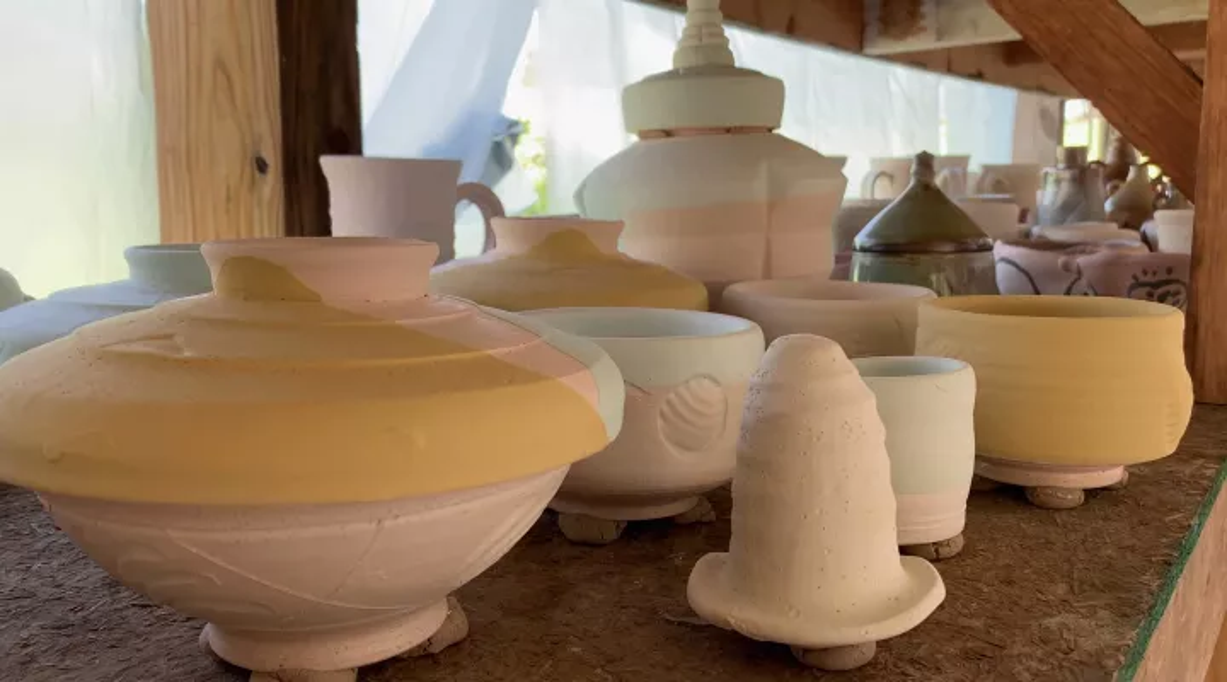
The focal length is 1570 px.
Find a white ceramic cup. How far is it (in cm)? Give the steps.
Position in the image: (663, 408)
Edge pixels: (629, 520), (692, 311)
Apparent span = √((692 - 629)² + (520 - 311)²) = 218 px
True span ≈ 9.9 cm
Distance = focal length × true span / apparent span = 1570 × 9.9 / 218 = 71.3 cm
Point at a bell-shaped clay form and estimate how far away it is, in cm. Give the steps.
Position in the image: (813, 519)
Edge pixels: (803, 335), (823, 665)
Apparent span = √((823 - 803)² + (665 - 335)²) = 331 px
True span ≈ 13.2 cm
Distance = focal length × true span / apparent span = 1570 × 13.2 / 331 = 62.6 cm
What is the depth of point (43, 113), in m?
1.110
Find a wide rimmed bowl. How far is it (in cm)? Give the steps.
Position in the image: (1067, 382)
Edge pixels: (917, 345), (1190, 413)
Apparent span = √((1190 - 917)² + (413 - 345)²) = 281 px
True span ≈ 14.0 cm
Distance = focal length × true span / apparent span = 1570 × 14.0 / 281 = 78.2 cm
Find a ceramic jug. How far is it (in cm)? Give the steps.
Position in the image: (403, 198)
Edge pixels: (329, 188), (503, 213)
Apparent span = √((503 - 329)² + (213 - 188)²) = 176 px
True span ≈ 10.9 cm
Distance = focal length × true span / apparent span = 1570 × 10.9 / 176 = 97.2 cm
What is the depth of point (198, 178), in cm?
107.5
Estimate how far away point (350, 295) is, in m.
0.596
